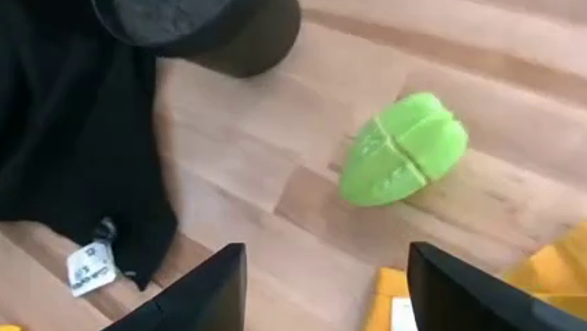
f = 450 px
Input: gripper aperture needed for the lime-green ridged fruit? (in millimeters) Just the number.
Output: 49
Input: dist the black pot located at (244, 40) to the lime-green ridged fruit located at (409, 146)? (in millimeters) Just the number.
Output: 115
Input: Let me know the length of the lime-green ridged fruit. (in millimeters) Just the number.
Output: 74
Input: How far away from the viewer does the lime-green ridged fruit sit? (in millimeters) Just the number.
Output: 244
